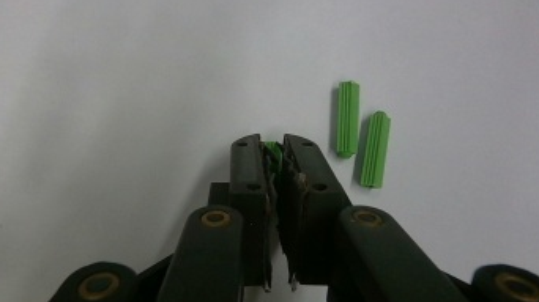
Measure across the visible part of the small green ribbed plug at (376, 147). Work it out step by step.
Real span ≈ 2.5 cm
Opposite edges: (371, 185), (381, 112)
Span in pixels = √((381 − 371)² + (185 − 112)²) = 74 px
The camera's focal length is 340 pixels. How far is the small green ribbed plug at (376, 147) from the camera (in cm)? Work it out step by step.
Depth = focal length × real span ÷ span in pixels = 340 × 2.5 ÷ 74 = 11.5 cm
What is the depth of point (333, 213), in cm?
7.6
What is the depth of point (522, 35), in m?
0.13
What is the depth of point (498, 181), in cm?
11.9
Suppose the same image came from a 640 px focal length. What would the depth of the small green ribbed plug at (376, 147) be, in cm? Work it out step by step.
Depth = focal length × real span ÷ span in pixels = 640 × 2.5 ÷ 74 = 21.6 cm
